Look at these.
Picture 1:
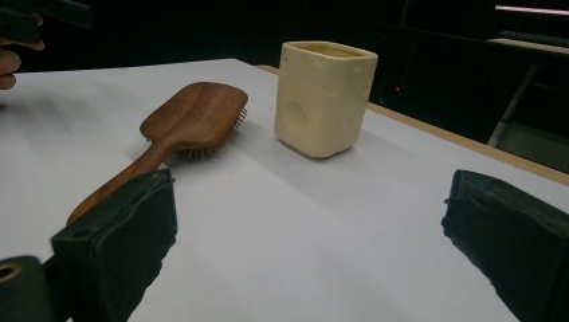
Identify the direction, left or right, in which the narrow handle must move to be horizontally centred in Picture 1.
Right.
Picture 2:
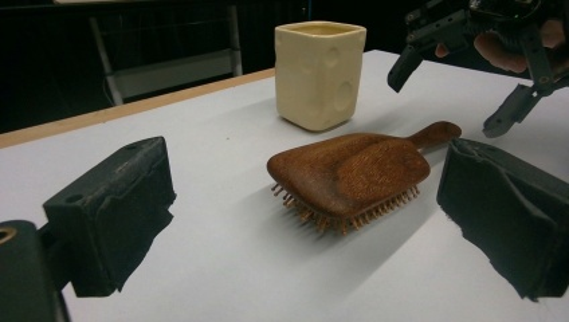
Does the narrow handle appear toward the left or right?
Right.
